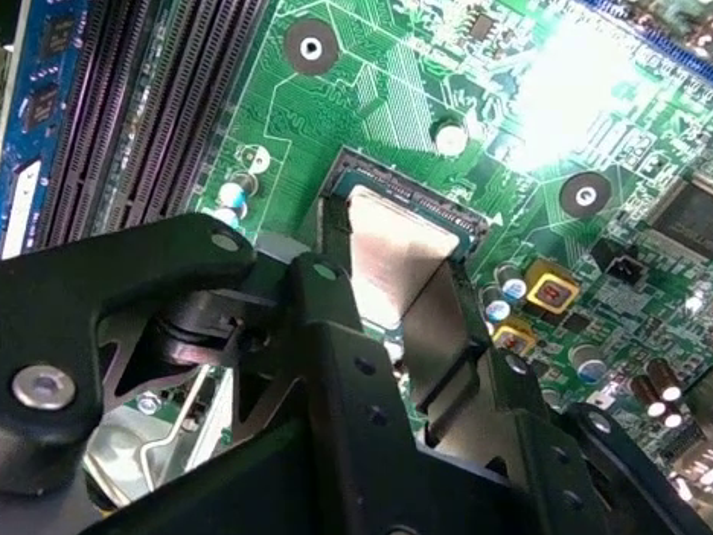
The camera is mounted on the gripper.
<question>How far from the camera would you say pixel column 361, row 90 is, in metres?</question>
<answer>I'd estimate 0.141 m.</answer>
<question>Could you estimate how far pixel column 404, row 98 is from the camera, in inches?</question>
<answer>About 5.6 in from the camera.</answer>
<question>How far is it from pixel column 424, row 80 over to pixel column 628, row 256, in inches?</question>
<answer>About 2.6 in apart.</answer>
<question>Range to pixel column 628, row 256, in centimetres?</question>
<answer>Pixel column 628, row 256 sits about 15.1 cm away.</answer>
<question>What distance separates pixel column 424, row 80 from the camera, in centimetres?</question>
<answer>Its depth is about 14.0 cm.</answer>
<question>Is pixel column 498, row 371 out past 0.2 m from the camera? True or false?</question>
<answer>false</answer>
